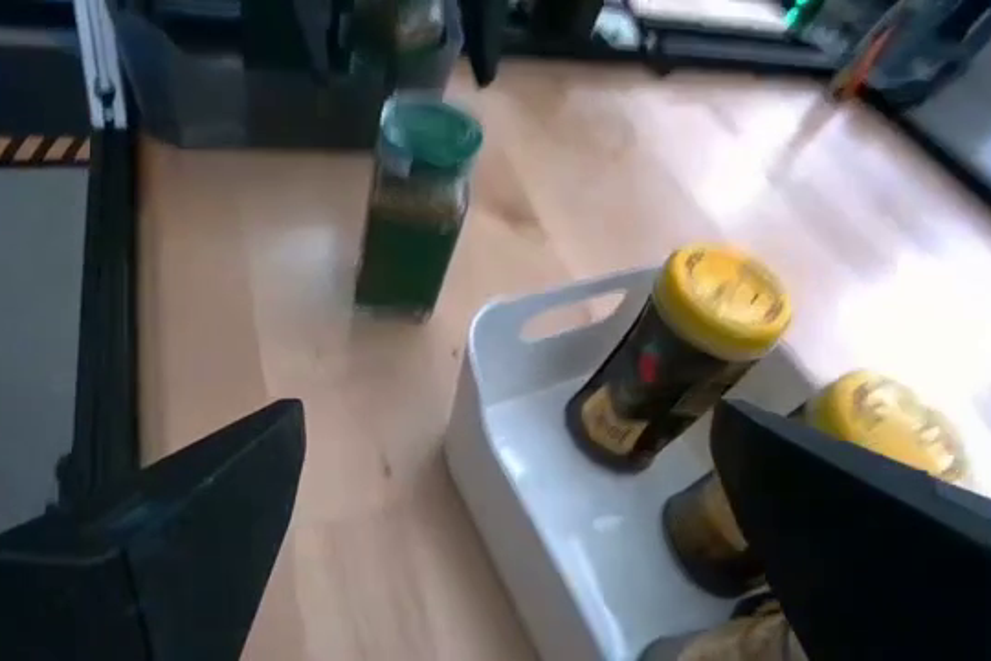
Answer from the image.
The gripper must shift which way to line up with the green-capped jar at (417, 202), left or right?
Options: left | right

left

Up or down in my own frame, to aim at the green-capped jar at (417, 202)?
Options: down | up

up

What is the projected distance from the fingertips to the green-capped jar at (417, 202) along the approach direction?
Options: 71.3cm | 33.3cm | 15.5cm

15.5cm

